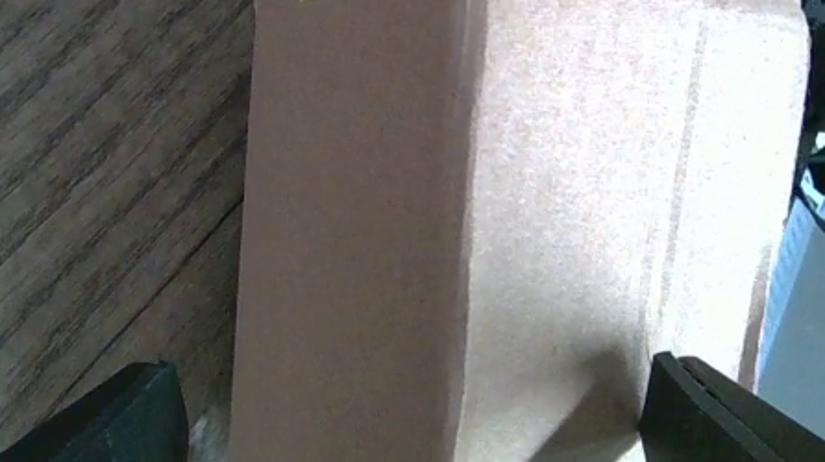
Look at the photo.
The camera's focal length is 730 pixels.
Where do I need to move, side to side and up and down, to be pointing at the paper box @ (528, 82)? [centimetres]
1.2 centimetres right / 4.4 centimetres up.

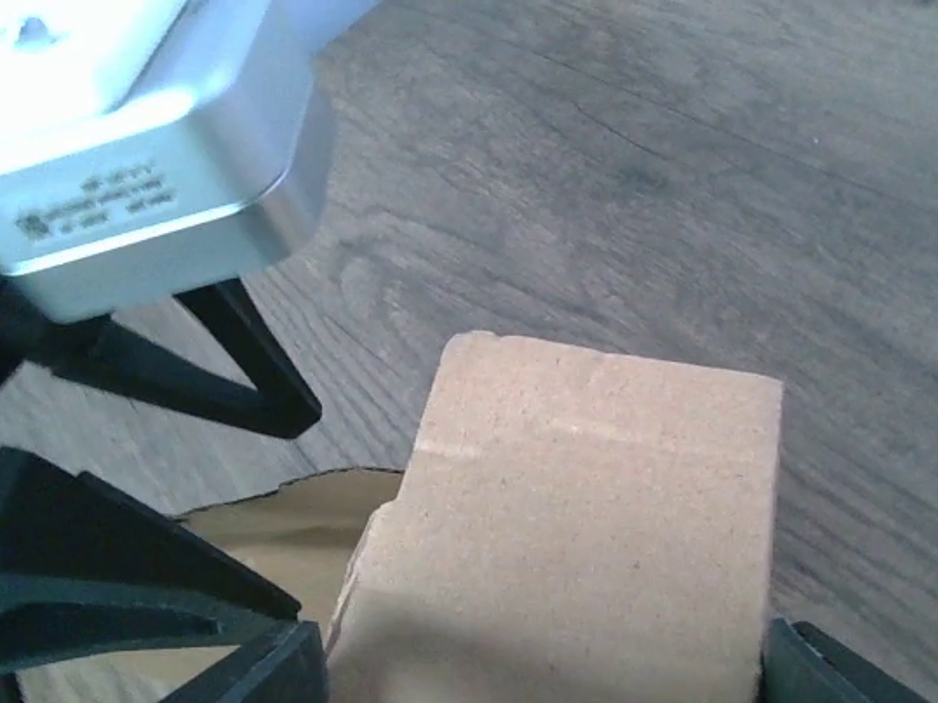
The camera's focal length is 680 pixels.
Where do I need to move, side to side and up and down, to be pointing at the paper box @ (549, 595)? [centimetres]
0.1 centimetres right / 0.3 centimetres up.

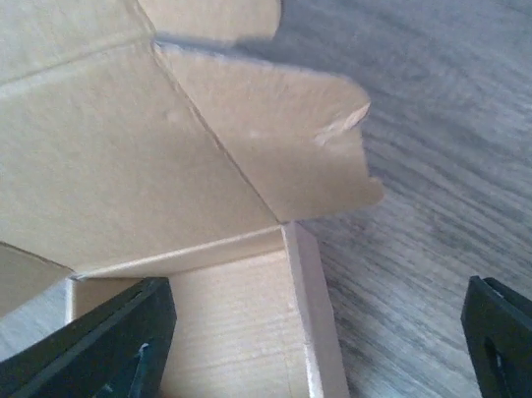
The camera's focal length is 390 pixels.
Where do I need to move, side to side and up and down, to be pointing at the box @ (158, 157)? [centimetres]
4.8 centimetres left / 2.4 centimetres up.

